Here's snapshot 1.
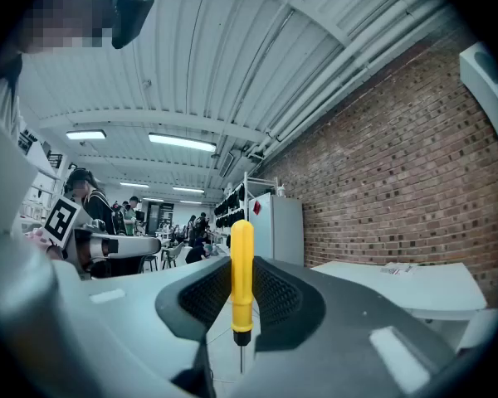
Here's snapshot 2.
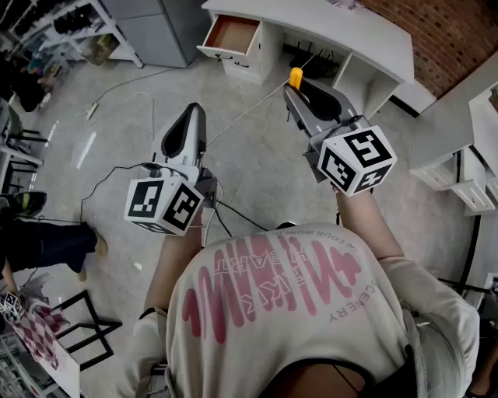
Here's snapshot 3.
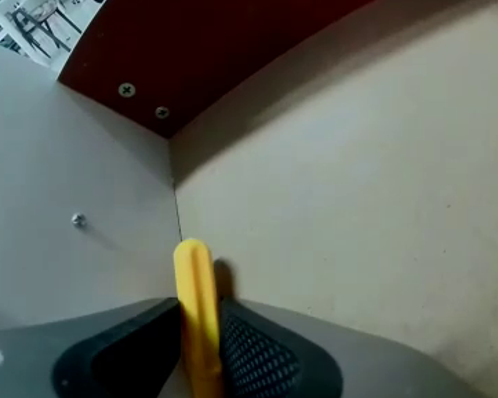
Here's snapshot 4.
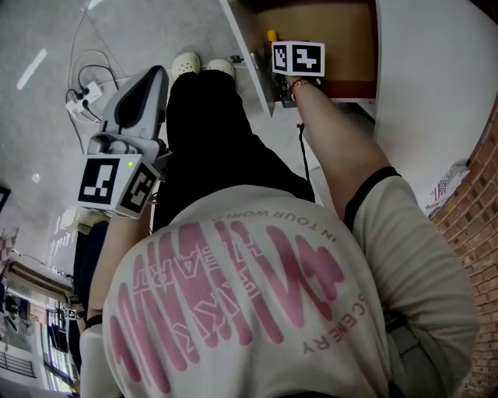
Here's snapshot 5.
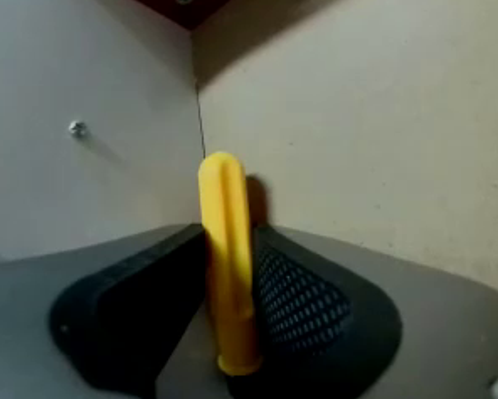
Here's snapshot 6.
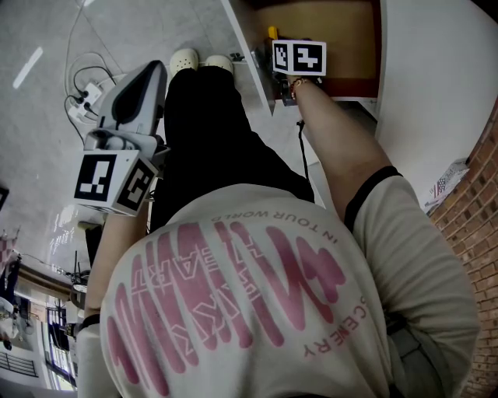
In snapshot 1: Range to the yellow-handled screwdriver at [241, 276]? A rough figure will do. About 0.1 metres
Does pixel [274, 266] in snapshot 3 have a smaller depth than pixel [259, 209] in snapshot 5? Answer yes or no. Yes
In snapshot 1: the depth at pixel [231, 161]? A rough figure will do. About 2.9 metres
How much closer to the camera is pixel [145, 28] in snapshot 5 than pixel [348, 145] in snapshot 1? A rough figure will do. 1.0 metres
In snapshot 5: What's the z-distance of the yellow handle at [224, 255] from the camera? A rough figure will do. About 0.1 metres
